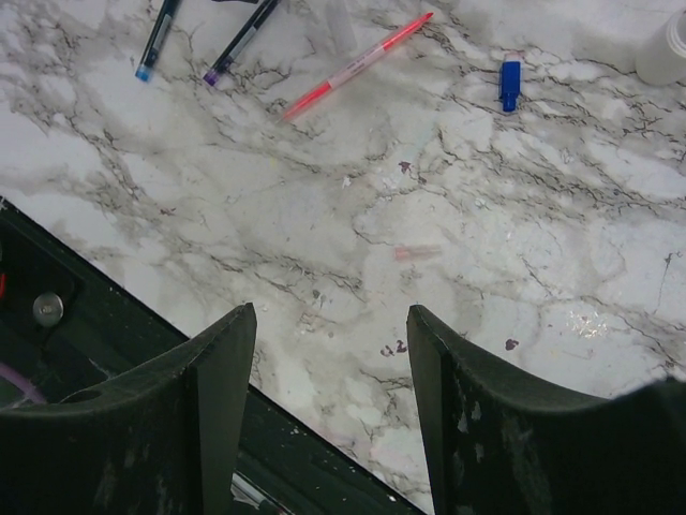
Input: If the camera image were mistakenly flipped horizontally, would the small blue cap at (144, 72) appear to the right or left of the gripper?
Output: Right.
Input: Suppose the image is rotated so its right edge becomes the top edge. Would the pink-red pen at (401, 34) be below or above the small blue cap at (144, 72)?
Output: Above.
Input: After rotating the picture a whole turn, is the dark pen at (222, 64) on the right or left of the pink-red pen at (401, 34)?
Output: Left.
